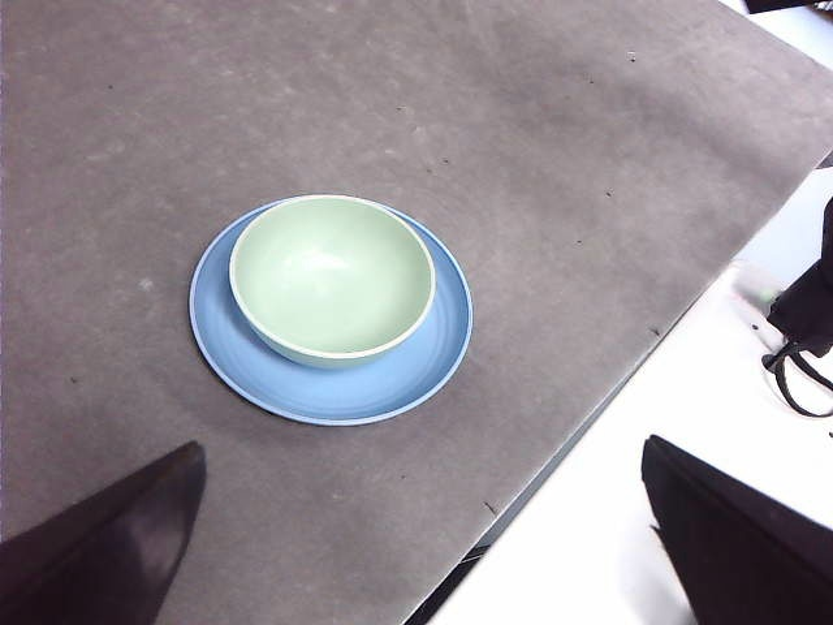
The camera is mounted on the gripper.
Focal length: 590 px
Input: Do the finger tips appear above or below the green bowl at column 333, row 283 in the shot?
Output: Below
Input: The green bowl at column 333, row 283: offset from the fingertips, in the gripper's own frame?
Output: Left: 0.073 m / down: 0.069 m / forward: 0.335 m
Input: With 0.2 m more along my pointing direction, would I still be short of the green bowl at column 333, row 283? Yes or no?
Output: Yes
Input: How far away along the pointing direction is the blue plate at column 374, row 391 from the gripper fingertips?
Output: Roughly 0.262 m
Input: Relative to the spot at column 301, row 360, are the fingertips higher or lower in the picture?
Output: Lower
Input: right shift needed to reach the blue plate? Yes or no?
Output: No
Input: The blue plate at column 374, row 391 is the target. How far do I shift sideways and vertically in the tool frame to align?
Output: Left: 0.038 m / down: 0.125 m
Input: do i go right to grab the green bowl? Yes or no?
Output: No
